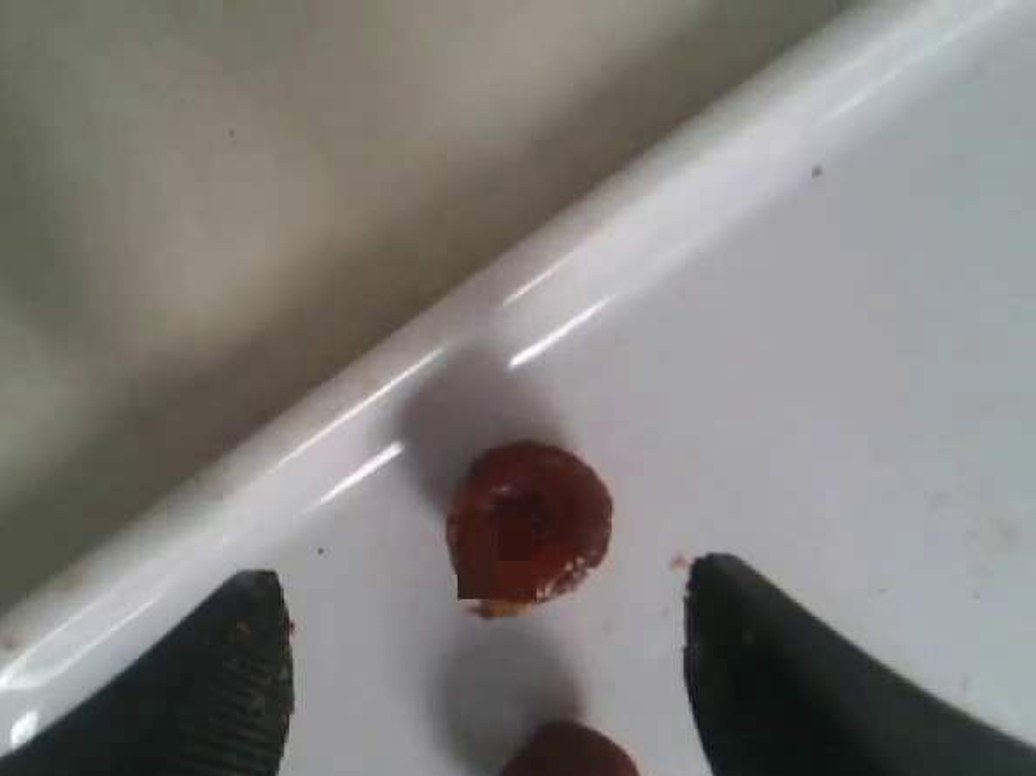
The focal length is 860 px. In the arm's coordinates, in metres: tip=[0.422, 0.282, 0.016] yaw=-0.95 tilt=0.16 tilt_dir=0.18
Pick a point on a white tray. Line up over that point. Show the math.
White tray: pixel (777, 333)
Spot straight below the gripper: (475, 590)
Error right in the image ≈ 0.053 m
Error up in the image ≈ 0.037 m
Image right, in the arm's axes = (cos(yaw), sin(yaw)) = (cos(-0.95), sin(-0.95)) = (0.582, -0.813)
Image up, in the arm's axes = (-sin(yaw), cos(yaw)) = (0.813, 0.582)
Move = error right * image right + error up * image up = 0.053 * (0.582, -0.813) + 0.037 * (0.813, 0.582) = (0.061, -0.022) m
New position = tip + move = (0.422, 0.282) + (0.061, -0.022) = (0.483, 0.260) m
Length of the move = sqrt(0.061^2 + (-0.022)^2) = 0.065 m
Lined up before moving (within 0.02 m)? 0.065 >= 0.02, so no
